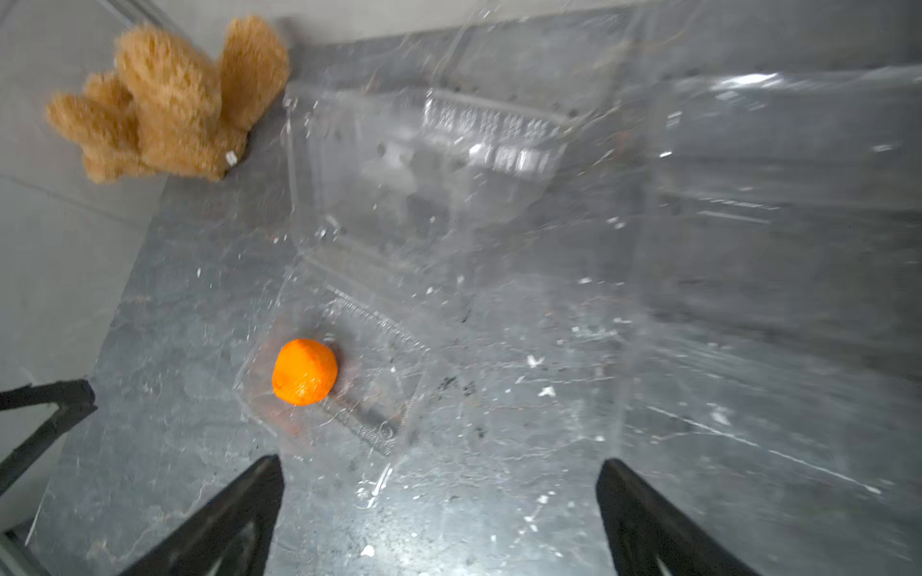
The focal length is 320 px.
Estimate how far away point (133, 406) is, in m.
0.403
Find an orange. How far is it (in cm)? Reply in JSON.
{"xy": [304, 372], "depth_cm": 28.7}
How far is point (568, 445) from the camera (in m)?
0.245
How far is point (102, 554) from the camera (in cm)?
36.5
